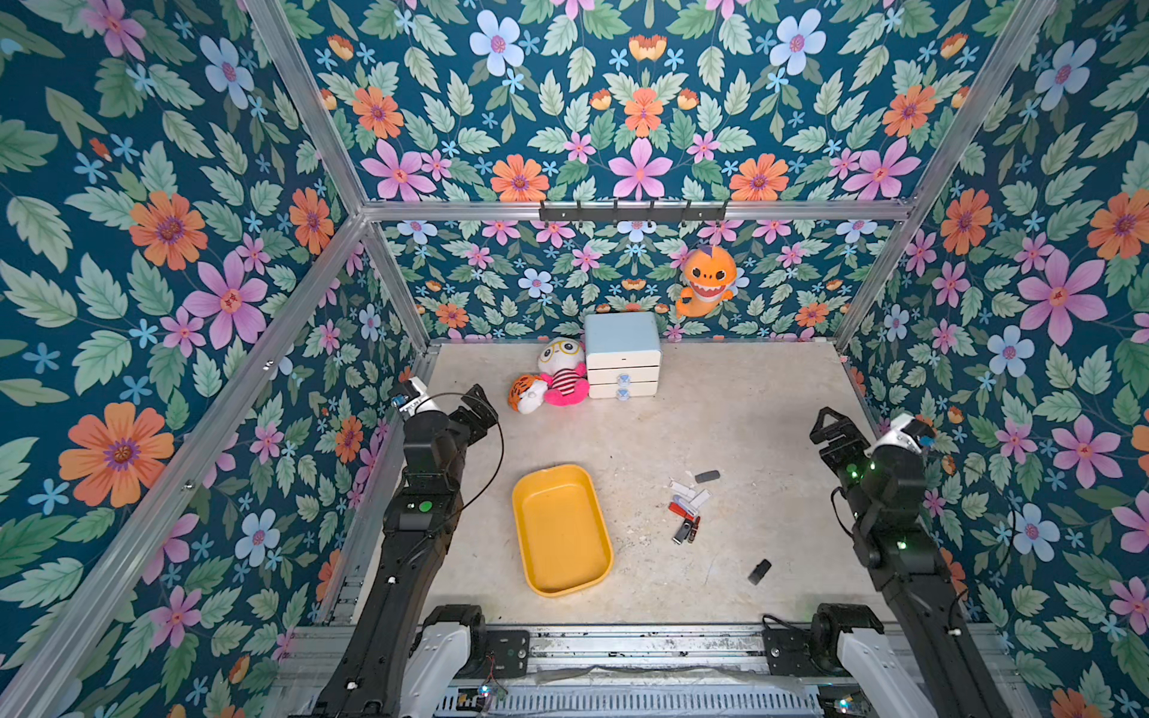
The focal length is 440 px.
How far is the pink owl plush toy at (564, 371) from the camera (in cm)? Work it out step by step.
Edges: (557, 336), (570, 406)
Physical span ≈ 18.6 cm
Apparent span = √((570 - 557)² + (406 - 336)²) = 71 px
Distance = focal length × physical span / apparent span = 440 × 18.6 / 71 = 115.3 cm
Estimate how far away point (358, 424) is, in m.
0.994
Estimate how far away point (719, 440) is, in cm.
103.2
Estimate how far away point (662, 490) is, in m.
0.948
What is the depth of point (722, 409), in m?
1.095
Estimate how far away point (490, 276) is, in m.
1.107
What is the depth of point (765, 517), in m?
0.922
